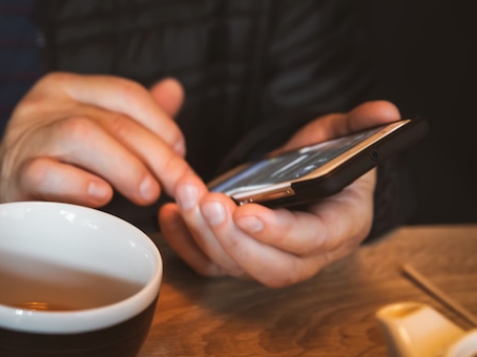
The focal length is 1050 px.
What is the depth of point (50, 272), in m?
0.492
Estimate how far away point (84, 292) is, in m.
0.492
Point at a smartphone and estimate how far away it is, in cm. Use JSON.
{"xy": [317, 165], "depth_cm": 52.3}
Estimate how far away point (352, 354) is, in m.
0.524
